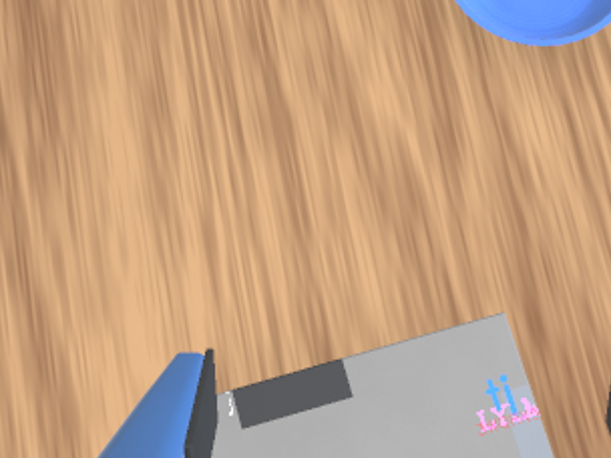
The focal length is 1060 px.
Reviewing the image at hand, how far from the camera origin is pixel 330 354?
1.435 ft

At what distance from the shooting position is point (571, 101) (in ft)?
1.537

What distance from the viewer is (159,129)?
1.552 ft

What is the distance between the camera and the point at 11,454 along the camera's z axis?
43.1 cm

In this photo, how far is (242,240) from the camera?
1.493 feet

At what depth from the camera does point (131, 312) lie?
0.447 meters

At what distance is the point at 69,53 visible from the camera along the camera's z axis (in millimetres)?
487
